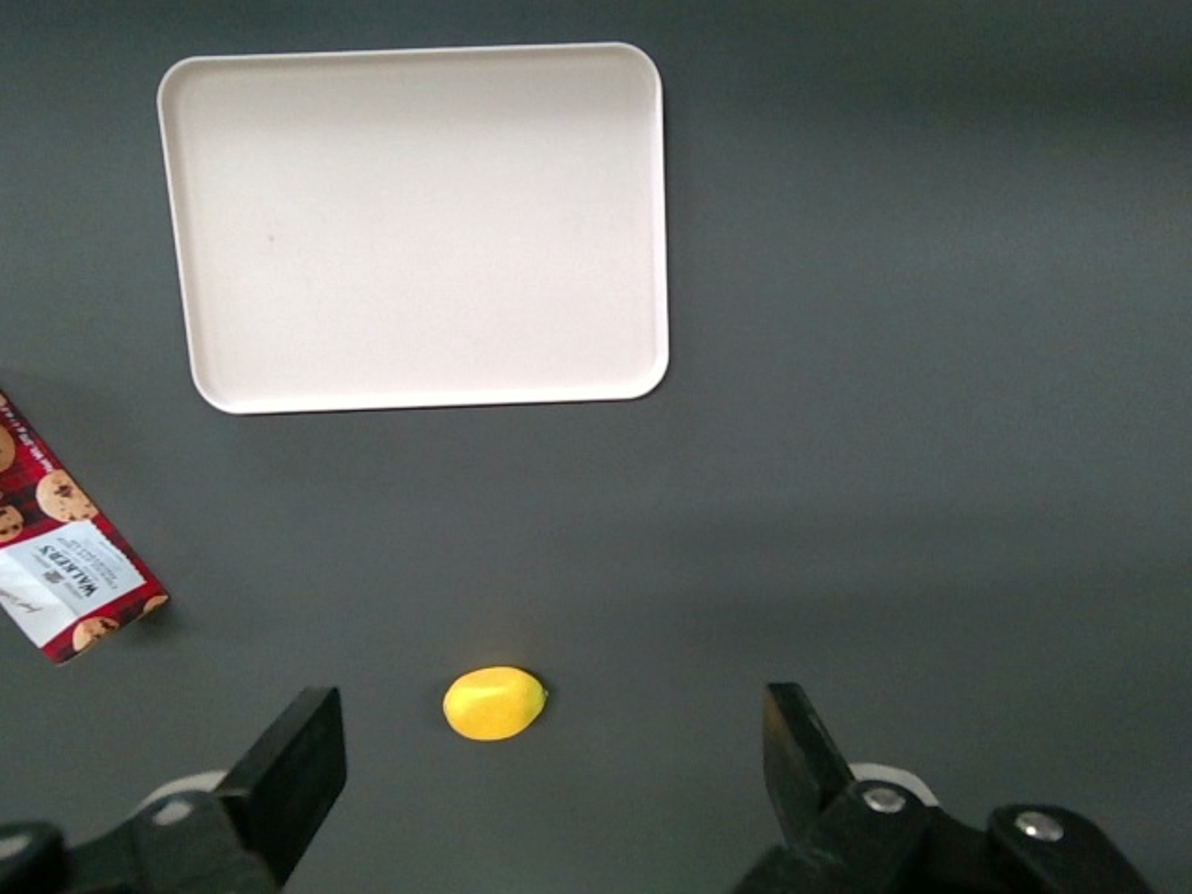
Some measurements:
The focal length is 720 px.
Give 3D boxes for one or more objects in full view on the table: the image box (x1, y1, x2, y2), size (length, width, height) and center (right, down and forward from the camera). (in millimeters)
1. yellow lemon: [443, 667, 548, 741], [82, 52, 39], [-84, 213, 605] mm

